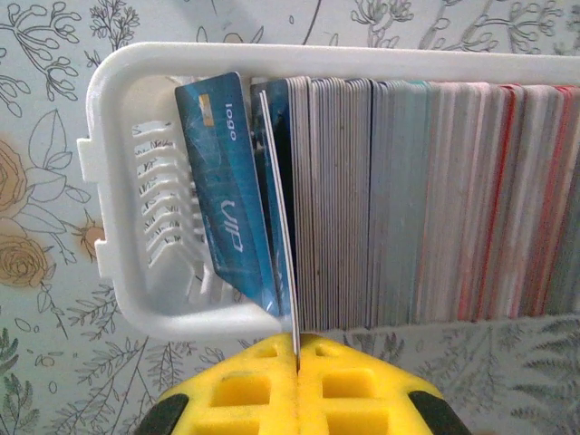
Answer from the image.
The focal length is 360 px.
Can you tell how far the blue card located at (x=227, y=181) is from the camera, in centimetres? A rough figure will do. Digits only.
12

What's the distance between the white ribbed tray located at (x=109, y=109) and the blue card located at (x=227, y=181), in centimetres? A rough figure will do. Digits only.
4

Which is further off, the spot at pixel (x=186, y=220) or the spot at pixel (x=271, y=381)?
spot at pixel (x=186, y=220)

